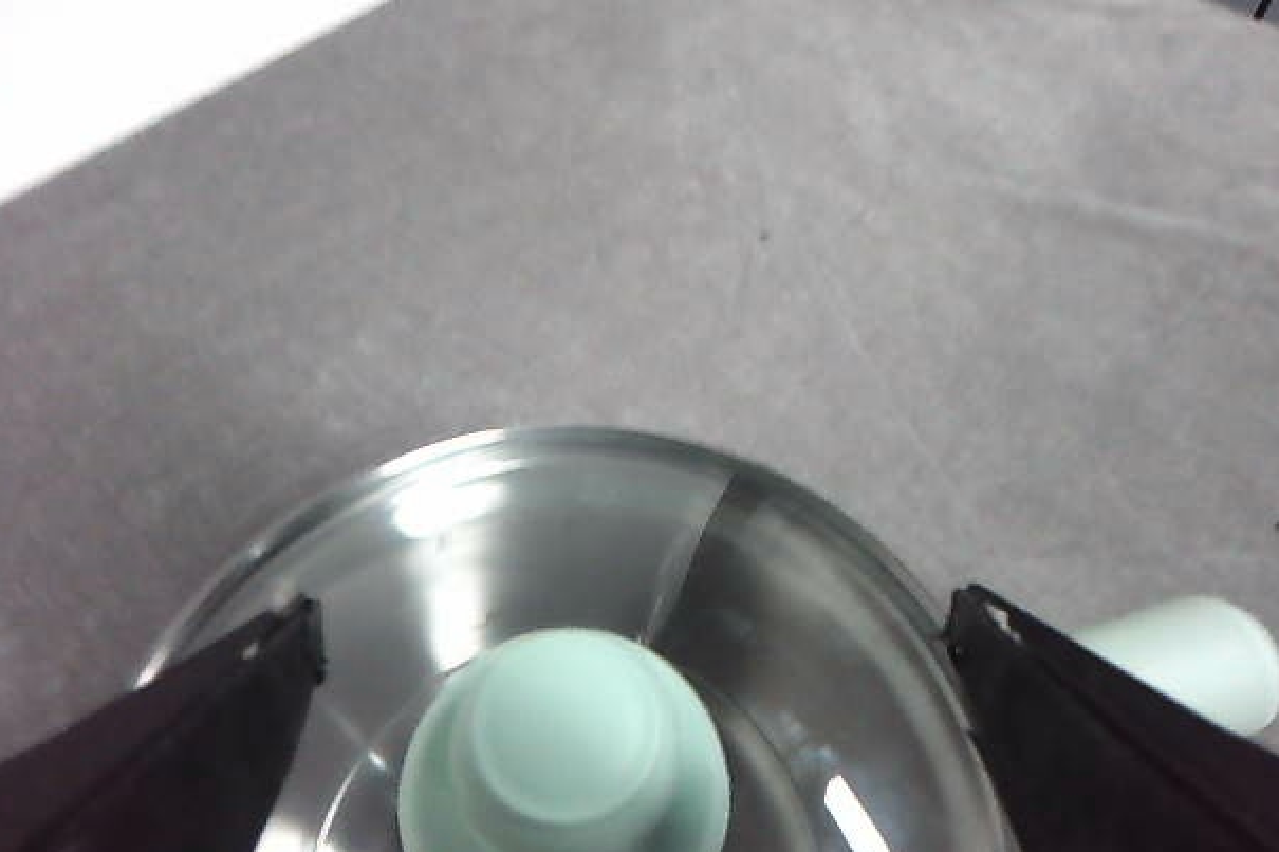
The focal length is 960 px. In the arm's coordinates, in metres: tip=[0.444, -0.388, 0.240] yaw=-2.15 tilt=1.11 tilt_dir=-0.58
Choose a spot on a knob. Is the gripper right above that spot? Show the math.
Knob: pixel (563, 772)
Where the gripper would land: (646, 692)
Error right in the picture ≈ -0.011 m
Error up in the picture ≈ -0.011 m
Picture right, in the arm's axes = (cos(yaw), sin(yaw)) = (cos(-2.15), sin(-2.15)) = (-0.547, -0.837)
Picture up, in the arm's axes = (-sin(yaw), cos(yaw)) = (0.837, -0.547)
Move = error right × picture right + error up × picture up = -0.011 × (-0.547, -0.837) + (-0.011) × (0.837, -0.547) = (-0.003, 0.015) m
Target = tip + move = (0.444, -0.388) + (-0.003, 0.015) = (0.441, -0.373) m
Length of the move = √((-0.003)² + 0.015²) = 0.015 m
Lined up (within 0.02 m)? 0.015 < 0.02, so yes
